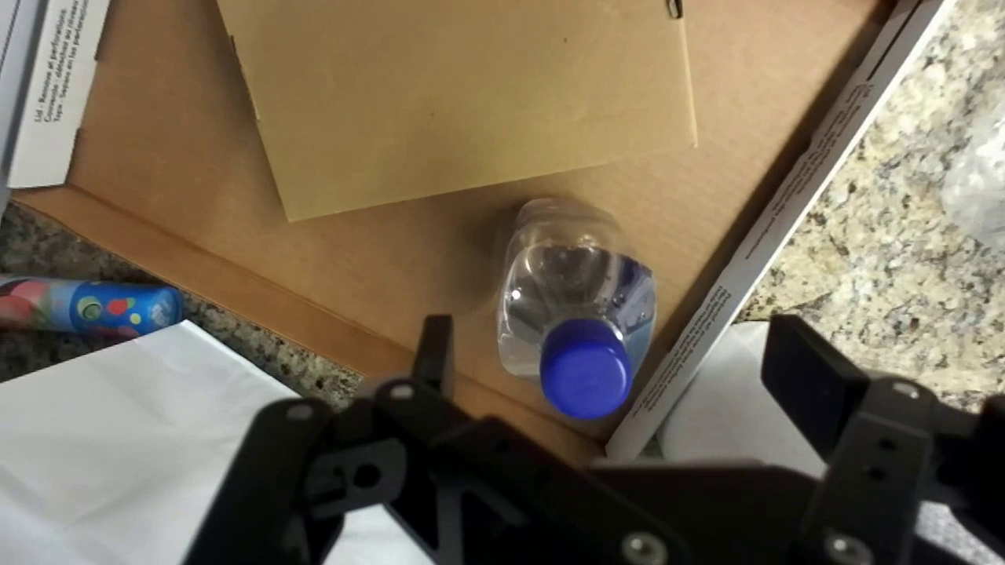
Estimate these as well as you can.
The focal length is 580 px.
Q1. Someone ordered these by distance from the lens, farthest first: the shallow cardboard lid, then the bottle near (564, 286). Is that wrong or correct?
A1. Correct

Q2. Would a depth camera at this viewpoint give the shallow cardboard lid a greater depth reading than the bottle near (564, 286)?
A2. Yes

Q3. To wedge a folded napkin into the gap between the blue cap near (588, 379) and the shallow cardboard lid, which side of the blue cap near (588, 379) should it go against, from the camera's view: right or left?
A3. Left

